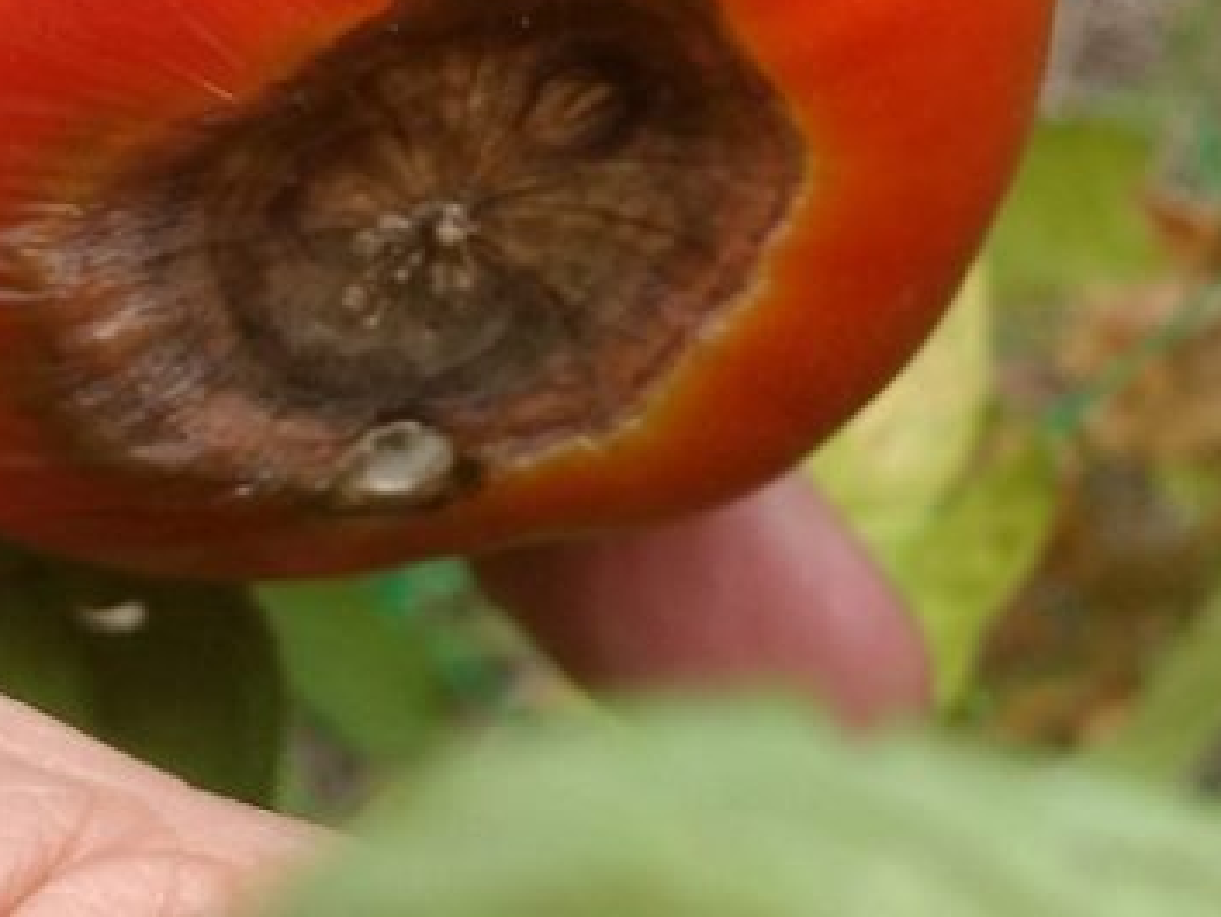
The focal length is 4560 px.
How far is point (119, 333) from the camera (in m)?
0.245
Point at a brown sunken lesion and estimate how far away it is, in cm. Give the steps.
Location: (420, 240)
Edge pixels: (32, 399), (773, 88)
Apparent size = √((773 - 32)² + (399 - 88)²) = 804 px
True size ≈ 4.4 cm
Distance = focal length · true size / apparent size = 4560 · 4.4 / 804 = 25.0 cm
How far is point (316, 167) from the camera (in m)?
0.248
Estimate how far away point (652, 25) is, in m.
0.239
